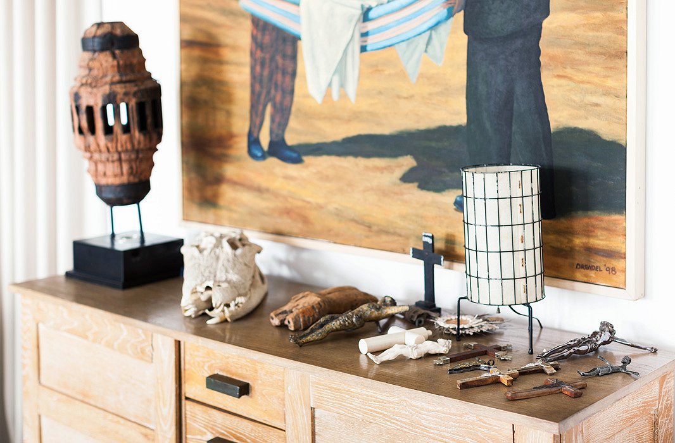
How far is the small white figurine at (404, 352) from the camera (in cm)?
154.0
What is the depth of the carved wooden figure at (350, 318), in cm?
169.1
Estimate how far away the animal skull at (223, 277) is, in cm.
189.0
